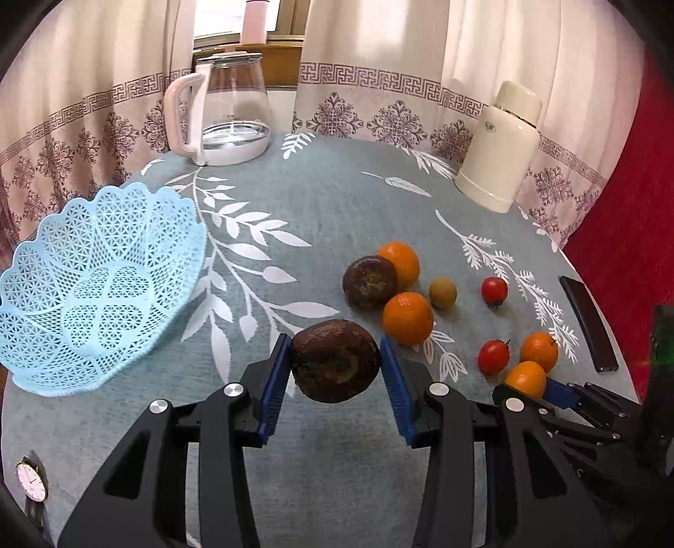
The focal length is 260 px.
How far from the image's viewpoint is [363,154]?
447 mm

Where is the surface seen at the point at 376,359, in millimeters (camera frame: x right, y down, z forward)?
(19, 38, 113)

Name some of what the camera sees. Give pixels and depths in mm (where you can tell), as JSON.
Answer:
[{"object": "brown fruit", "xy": [336, 366], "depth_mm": 106}, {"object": "empty blue basket", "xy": [97, 291]}]

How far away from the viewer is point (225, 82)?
0.947 feet

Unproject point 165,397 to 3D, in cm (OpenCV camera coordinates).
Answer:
(-10.8, 7.8, 12.7)

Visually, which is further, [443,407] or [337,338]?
[337,338]

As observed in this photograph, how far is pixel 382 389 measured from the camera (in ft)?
0.528

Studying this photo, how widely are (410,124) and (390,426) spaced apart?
0.614m

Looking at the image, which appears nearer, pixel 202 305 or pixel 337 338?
pixel 337 338

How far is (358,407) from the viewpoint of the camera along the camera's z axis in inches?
5.90

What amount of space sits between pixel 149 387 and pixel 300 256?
0.559 ft

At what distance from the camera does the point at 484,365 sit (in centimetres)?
17.1

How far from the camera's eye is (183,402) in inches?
5.07

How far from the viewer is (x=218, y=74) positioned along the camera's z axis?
0.272 meters

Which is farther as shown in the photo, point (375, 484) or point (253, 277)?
point (253, 277)

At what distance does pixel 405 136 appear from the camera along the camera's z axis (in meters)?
0.551

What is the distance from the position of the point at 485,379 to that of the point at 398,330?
90 mm

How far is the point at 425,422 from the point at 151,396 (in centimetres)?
16.2
